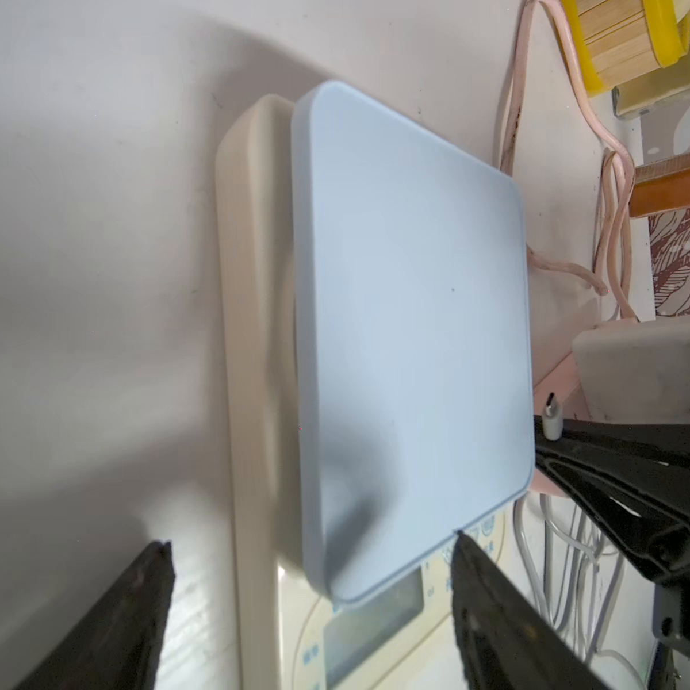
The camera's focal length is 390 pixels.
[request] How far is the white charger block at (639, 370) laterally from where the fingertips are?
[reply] Right by 0.187 m
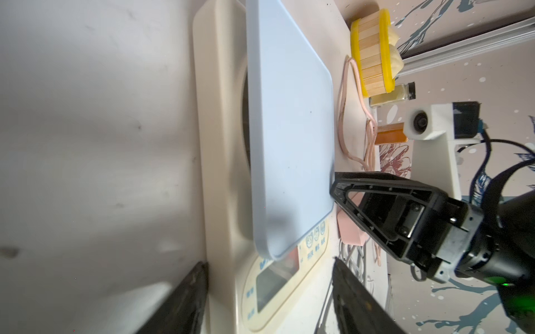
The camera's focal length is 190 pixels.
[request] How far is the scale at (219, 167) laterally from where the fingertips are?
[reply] Left by 0.021 m
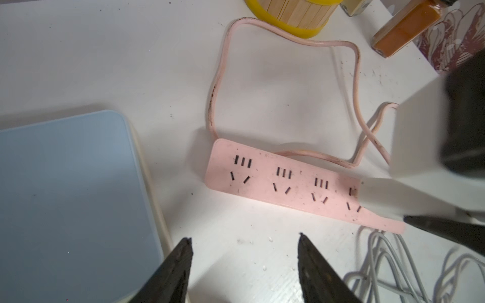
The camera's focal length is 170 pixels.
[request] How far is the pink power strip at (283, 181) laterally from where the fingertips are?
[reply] Right by 0.041 m
